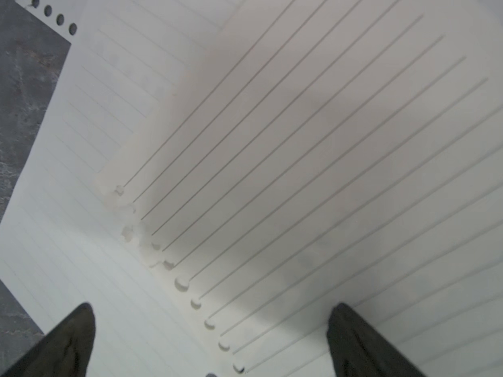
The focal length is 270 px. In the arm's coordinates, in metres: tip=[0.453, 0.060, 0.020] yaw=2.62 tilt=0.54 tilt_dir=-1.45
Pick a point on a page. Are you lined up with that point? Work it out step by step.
Page: at (365, 161)
Going straight down, the gripper lands at: (227, 290)
Error right in the image: about 0.049 m
Error up in the image: about 0.050 m
Image right, in the arm's axes = (cos(yaw), sin(yaw)) = (cos(2.62), sin(2.62)) = (-0.867, 0.498)
Image up, in the arm's axes = (-sin(yaw), cos(yaw)) = (-0.498, -0.867)
Move = error right * image right + error up * image up = 0.049 * (-0.867, 0.498) + 0.050 * (-0.498, -0.867) = (-0.067, -0.019) m
Target = tip + move = (0.453, 0.060) + (-0.067, -0.019) = (0.386, 0.041) m
Length of the move = sqrt((-0.067)^2 + (-0.019)^2) = 0.070 m
Lined up (within 0.02 m)? 0.070 >= 0.02, so no
